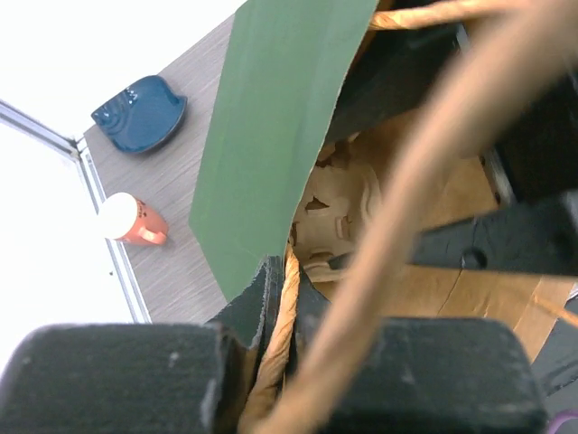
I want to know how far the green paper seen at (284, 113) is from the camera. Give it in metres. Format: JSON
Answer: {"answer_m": 0.155}
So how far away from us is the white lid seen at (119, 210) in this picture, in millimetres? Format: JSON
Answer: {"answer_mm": 504}
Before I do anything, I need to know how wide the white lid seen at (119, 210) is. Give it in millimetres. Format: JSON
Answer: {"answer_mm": 69}
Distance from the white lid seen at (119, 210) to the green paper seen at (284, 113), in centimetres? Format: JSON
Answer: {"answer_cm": 42.5}
